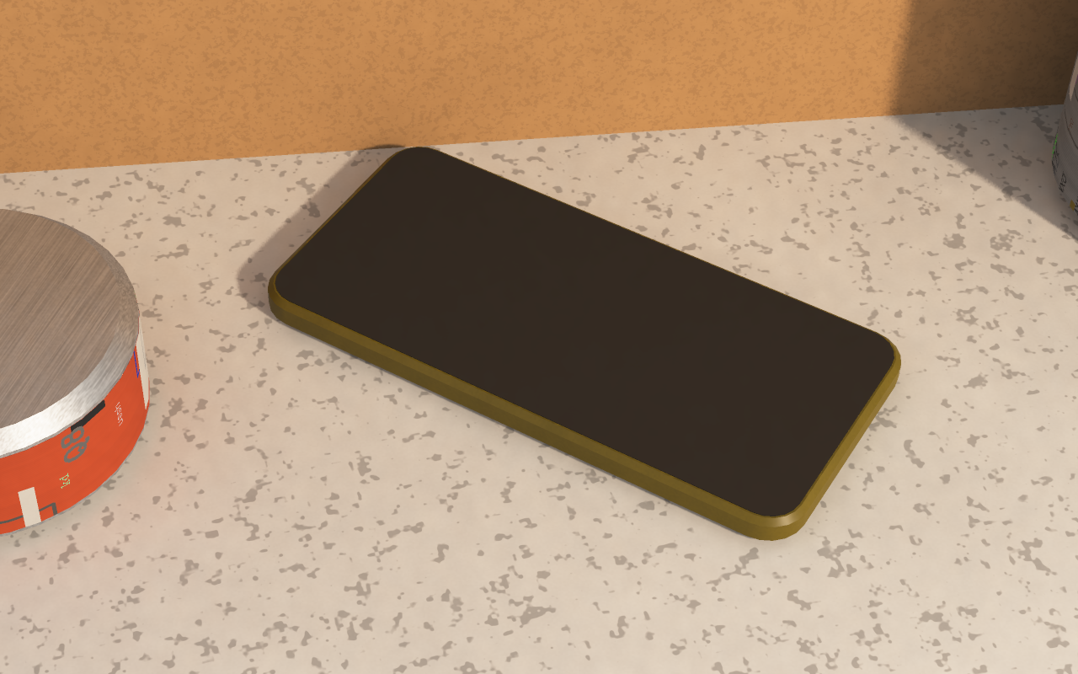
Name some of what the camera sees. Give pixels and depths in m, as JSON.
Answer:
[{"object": "phone", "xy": [591, 339], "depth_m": 0.541}]

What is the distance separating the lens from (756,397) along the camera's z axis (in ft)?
1.734

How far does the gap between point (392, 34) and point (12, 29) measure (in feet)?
0.325

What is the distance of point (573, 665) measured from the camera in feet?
1.575

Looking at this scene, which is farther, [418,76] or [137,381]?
[418,76]

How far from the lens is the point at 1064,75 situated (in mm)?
618

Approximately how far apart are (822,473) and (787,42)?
14.1 cm

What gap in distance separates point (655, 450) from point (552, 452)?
0.026 metres

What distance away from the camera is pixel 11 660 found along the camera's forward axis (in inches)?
18.77

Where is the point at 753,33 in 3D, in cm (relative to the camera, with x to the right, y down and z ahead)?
(5.9, -8.4, 59.1)

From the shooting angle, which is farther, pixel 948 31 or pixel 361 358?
pixel 948 31

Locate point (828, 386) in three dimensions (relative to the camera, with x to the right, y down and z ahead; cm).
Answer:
(7.2, 1.2, 53.2)

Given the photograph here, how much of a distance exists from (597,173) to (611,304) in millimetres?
61

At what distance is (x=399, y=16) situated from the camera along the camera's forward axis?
57.1 cm

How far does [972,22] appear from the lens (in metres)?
0.599

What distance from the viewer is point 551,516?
0.510 m

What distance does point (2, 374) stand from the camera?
0.489 m

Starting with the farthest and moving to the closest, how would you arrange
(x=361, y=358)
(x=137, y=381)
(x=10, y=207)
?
(x=10, y=207) > (x=361, y=358) > (x=137, y=381)
